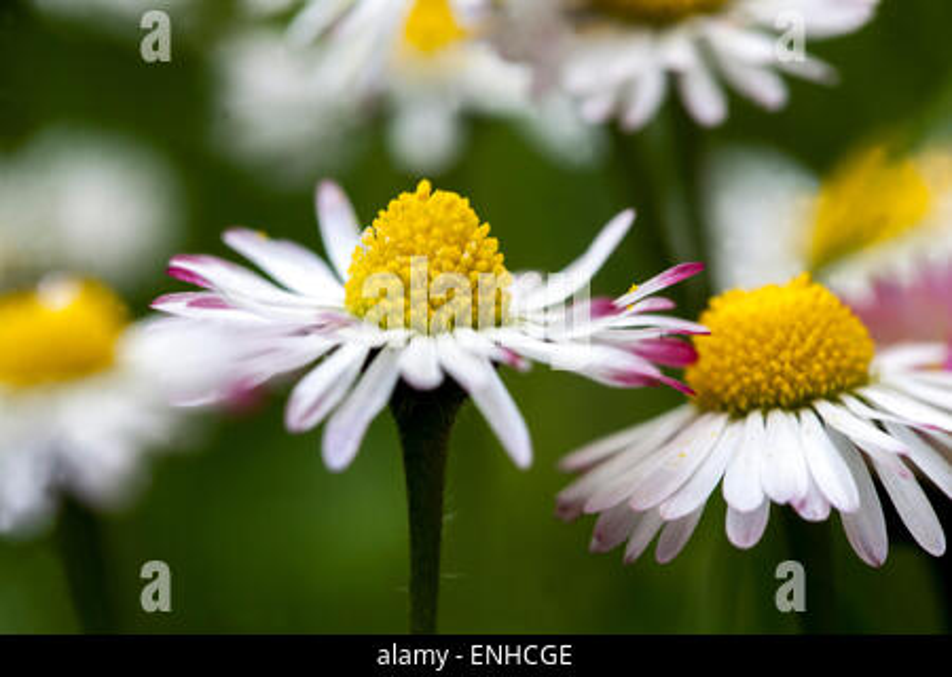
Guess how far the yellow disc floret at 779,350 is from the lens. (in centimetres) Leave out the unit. 8.9
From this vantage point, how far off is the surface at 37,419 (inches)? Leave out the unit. 4.8
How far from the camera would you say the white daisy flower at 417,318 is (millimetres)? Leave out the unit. 81
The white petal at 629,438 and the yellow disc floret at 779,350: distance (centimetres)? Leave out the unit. 0.8
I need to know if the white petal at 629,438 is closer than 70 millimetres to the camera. Nope
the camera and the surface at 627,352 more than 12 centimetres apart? Nope
